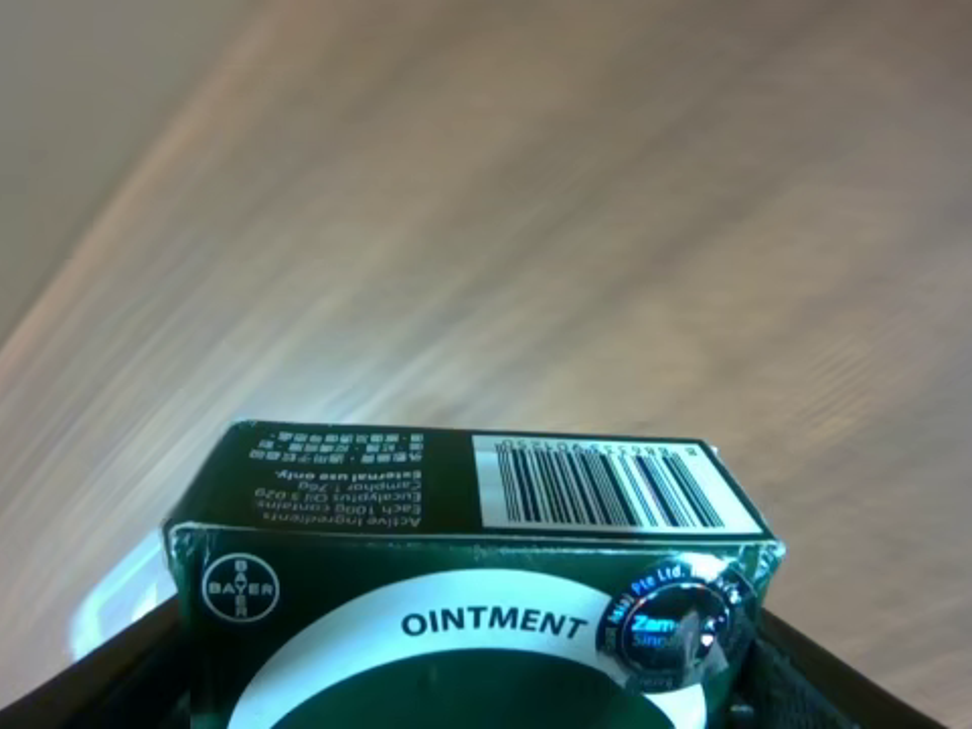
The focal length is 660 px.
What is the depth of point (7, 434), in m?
0.514
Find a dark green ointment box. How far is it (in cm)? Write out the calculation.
Position in the image: (444, 578)
Opposite edges: (175, 575), (770, 575)
Apparent span = 770 − 175 = 595 px
Real span ≈ 6.2 cm
Distance from the camera = focal length × real span ÷ apparent span = 660 × 6.2 ÷ 595 = 6.9 cm
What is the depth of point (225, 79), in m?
0.411
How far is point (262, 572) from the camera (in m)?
0.067
